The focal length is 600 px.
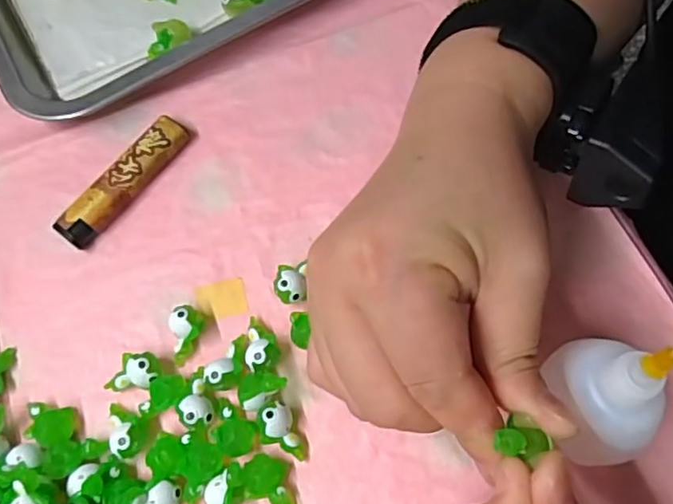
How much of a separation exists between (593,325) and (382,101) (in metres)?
0.16

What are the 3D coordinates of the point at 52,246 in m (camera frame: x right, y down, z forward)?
(-0.141, -0.003, 0.306)

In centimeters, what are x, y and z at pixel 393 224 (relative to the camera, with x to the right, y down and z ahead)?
(1.7, -0.8, 17.4)

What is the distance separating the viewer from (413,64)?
327 millimetres

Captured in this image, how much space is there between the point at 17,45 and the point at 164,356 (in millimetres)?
202

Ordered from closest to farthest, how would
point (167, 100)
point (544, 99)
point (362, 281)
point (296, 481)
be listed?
point (362, 281), point (544, 99), point (296, 481), point (167, 100)

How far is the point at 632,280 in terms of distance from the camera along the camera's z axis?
268 mm

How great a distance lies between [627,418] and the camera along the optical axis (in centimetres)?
19.2

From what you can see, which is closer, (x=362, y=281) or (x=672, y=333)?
(x=362, y=281)

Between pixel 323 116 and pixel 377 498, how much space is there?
19.1 centimetres

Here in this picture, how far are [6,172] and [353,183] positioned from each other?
185mm

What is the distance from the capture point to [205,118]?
12.98 inches

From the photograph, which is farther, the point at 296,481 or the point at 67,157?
the point at 67,157

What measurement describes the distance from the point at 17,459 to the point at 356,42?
0.858 feet

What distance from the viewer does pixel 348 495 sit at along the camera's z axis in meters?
0.25

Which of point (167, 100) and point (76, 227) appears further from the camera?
point (167, 100)

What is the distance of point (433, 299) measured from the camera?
170 millimetres

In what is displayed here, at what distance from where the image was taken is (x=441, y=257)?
0.565 ft

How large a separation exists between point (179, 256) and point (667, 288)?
230 millimetres

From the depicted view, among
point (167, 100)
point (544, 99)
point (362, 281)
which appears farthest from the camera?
point (167, 100)

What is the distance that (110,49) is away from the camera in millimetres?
352

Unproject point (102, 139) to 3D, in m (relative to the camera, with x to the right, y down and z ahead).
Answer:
(-0.125, -0.061, 0.329)

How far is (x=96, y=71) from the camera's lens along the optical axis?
346 millimetres
